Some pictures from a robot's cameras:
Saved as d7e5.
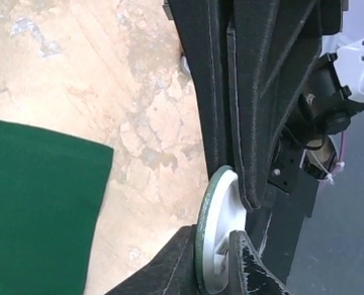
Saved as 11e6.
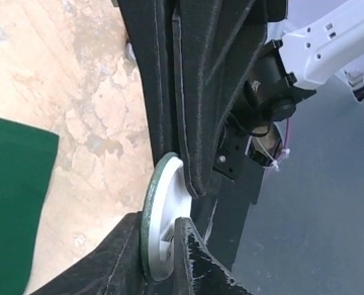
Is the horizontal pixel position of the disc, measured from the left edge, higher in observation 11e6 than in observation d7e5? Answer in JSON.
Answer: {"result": "no"}
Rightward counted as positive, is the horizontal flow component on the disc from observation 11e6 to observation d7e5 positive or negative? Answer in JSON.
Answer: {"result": "positive"}
